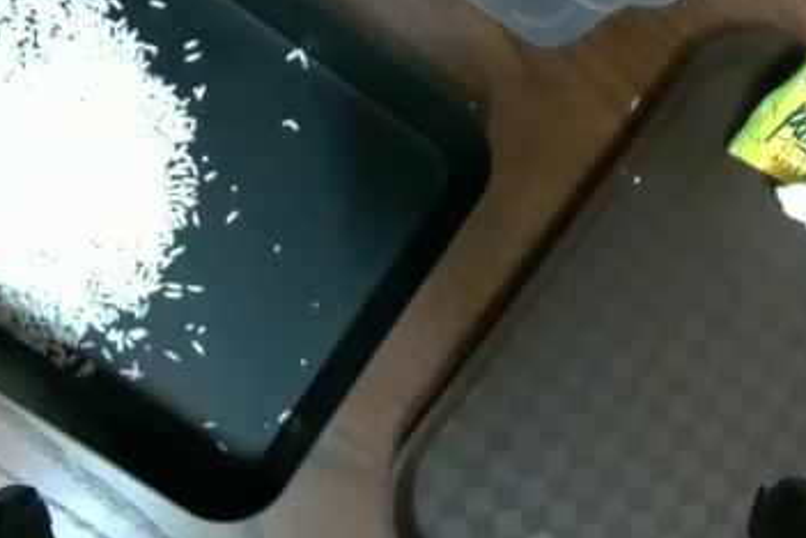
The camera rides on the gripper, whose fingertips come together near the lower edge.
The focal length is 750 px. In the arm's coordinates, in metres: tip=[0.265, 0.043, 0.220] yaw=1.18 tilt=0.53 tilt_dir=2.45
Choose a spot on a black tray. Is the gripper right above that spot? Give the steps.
Black tray: at (354, 189)
Going straight down, the gripper lands at: (306, 360)
Error right in the picture ≈ 0.019 m
Error up in the picture ≈ 0.074 m
Picture right, in the arm's axes = (cos(yaw), sin(yaw)) = (cos(1.18), sin(1.18)) = (0.381, 0.925)
Picture up, in the arm's axes = (-sin(yaw), cos(yaw)) = (-0.925, 0.381)
Move = error right × picture right + error up × picture up = 0.019 × (0.381, 0.925) + 0.074 × (-0.925, 0.381) = (-0.061, 0.046) m
Target = tip + move = (0.265, 0.043) + (-0.061, 0.046) = (0.204, 0.089) m
Length of the move = √((-0.061)² + 0.046²) = 0.076 m
Lined up (within 0.02 m)? 0.076 ≥ 0.02, so no
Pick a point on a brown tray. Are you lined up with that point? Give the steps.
Brown tray: at (676, 380)
Going straight down, the gripper lands at: (306, 360)
Error right in the picture ≈ 0.167 m
Error up in the picture ≈ -0.010 m
Picture right, in the arm's axes = (cos(yaw), sin(yaw)) = (cos(1.18), sin(1.18)) = (0.381, 0.925)
Picture up, in the arm's axes = (-sin(yaw), cos(yaw)) = (-0.925, 0.381)
Move = error right × picture right + error up × picture up = 0.167 × (0.381, 0.925) + (-0.010) × (-0.925, 0.381) = (0.073, 0.151) m
Target = tip + move = (0.265, 0.043) + (0.073, 0.151) = (0.338, 0.194) m
Length of the move = √(0.073² + 0.151²) = 0.168 m
Lined up (within 0.02 m)? 0.168 ≥ 0.02, so no
